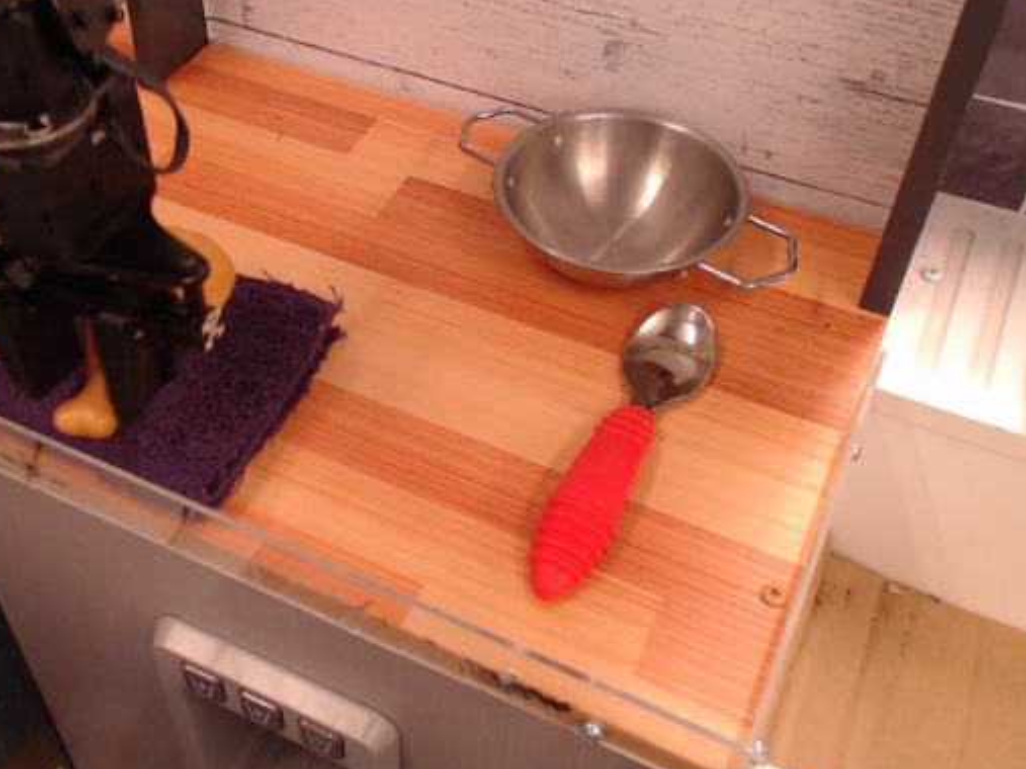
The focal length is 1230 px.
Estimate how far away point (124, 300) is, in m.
0.369
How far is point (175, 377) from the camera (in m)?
0.410
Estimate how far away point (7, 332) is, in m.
0.393
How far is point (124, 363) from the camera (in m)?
0.376
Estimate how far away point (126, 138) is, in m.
0.371
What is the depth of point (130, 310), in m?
0.366
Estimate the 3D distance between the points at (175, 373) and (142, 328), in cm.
4.0
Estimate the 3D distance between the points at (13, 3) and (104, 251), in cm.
7.9
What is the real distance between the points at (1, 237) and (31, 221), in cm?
1.7
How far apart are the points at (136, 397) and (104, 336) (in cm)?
2.6
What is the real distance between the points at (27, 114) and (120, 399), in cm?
10.1
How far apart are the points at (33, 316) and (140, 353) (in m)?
0.053
